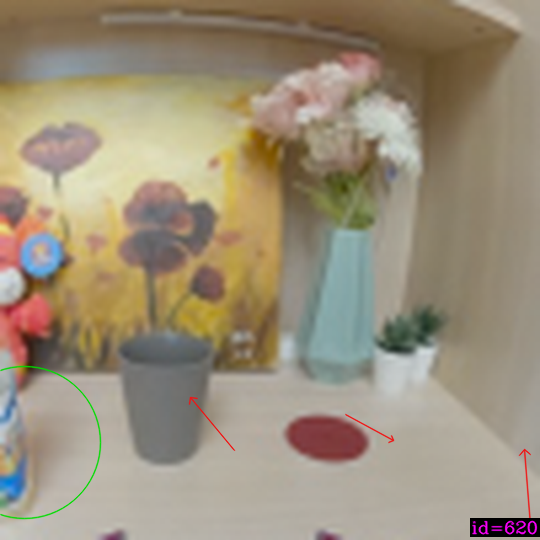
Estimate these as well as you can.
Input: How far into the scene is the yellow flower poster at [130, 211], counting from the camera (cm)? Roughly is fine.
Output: ~58 centimeters.
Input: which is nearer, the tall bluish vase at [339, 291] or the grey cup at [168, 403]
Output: The grey cup.
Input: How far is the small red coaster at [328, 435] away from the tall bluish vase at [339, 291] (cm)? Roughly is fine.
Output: ~18 centimeters.
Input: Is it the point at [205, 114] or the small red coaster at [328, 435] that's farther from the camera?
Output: The point at [205, 114].
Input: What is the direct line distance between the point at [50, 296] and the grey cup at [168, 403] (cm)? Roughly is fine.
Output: ~28 centimeters.
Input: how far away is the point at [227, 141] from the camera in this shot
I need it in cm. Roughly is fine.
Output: ~61 centimeters.
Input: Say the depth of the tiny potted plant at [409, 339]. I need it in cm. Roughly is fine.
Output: ~59 centimeters.
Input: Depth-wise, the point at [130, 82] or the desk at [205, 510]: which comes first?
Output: The desk at [205, 510].
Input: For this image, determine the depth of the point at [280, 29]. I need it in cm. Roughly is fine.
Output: ~61 centimeters.
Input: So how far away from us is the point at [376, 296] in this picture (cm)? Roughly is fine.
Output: ~75 centimeters.
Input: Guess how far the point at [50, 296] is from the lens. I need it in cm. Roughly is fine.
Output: ~55 centimeters.
